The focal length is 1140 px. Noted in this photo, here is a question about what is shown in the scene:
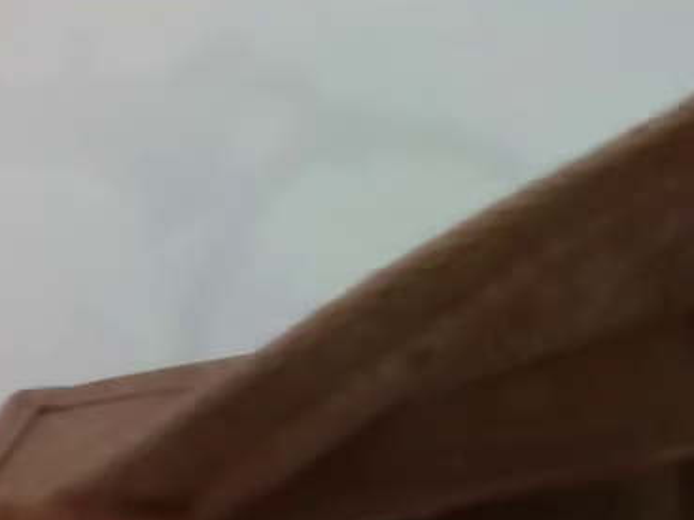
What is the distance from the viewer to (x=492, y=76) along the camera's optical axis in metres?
0.445

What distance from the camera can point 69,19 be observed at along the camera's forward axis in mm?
550

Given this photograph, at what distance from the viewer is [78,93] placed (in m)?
0.506

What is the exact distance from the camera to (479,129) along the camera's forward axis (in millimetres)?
426

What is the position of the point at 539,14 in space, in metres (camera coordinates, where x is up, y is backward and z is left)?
(0.100, -0.465, -0.078)

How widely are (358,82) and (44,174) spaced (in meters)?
0.135

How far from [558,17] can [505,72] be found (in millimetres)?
37

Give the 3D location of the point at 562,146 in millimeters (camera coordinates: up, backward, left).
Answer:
(40, -409, -77)

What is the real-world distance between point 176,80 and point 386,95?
100 millimetres

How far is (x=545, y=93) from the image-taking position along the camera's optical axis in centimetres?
43.1

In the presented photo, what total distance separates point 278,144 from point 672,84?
14.9 centimetres

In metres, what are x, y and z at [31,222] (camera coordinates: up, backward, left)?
(0.015, -0.452, 0.125)

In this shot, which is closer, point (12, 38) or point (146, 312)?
point (146, 312)

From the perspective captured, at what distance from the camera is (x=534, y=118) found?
42.3cm

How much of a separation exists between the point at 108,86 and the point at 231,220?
0.389 feet

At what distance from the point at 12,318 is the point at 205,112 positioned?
0.389 feet

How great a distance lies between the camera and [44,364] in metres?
0.397

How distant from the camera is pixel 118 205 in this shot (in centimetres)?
44.6

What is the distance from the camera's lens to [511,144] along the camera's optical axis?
0.416m

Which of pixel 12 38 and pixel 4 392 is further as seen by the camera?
pixel 12 38
